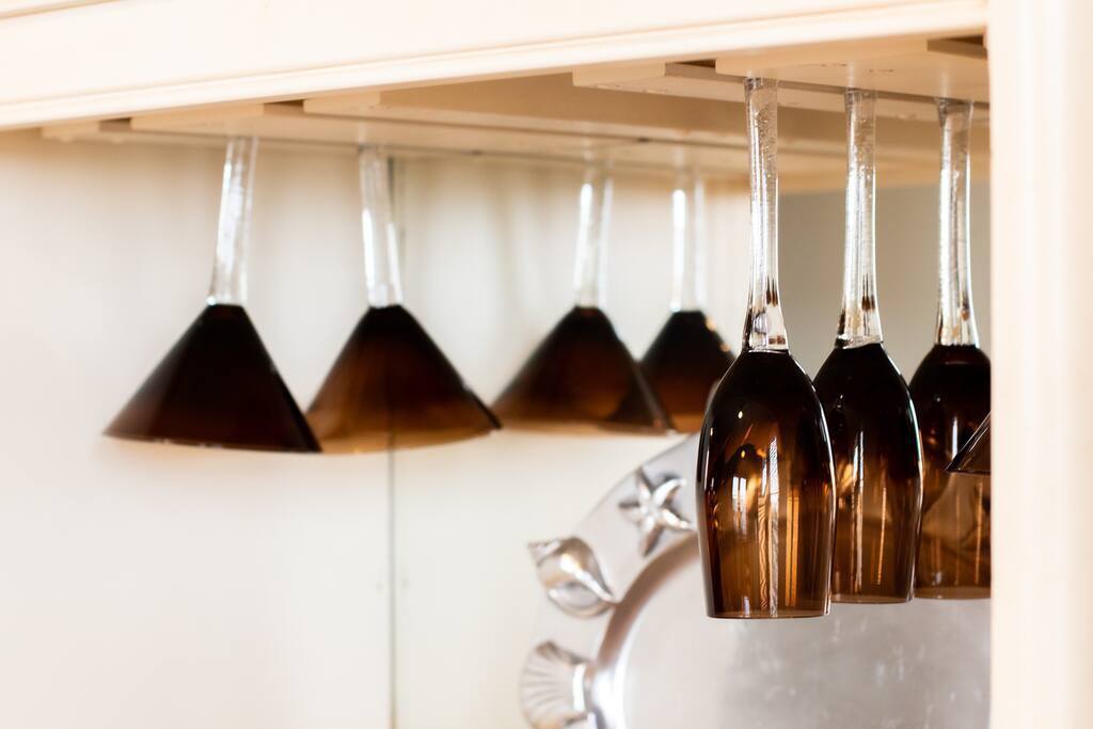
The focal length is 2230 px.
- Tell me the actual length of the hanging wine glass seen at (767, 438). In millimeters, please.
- Around 202 millimeters
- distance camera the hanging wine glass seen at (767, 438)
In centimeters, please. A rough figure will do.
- Around 83 centimeters
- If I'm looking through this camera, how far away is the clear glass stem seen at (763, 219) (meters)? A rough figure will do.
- Around 0.86 meters
